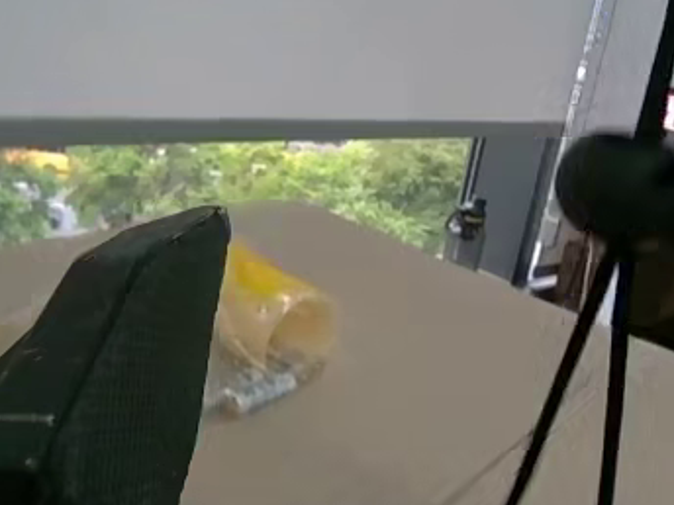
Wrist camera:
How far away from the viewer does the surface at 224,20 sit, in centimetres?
71.9 cm.
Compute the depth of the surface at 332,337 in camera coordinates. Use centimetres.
45.5 cm.
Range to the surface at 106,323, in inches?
2.7 in.
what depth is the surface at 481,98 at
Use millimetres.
1080 mm.
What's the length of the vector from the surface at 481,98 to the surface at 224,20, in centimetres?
47.7 cm.
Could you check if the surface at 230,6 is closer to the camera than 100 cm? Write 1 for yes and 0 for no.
1
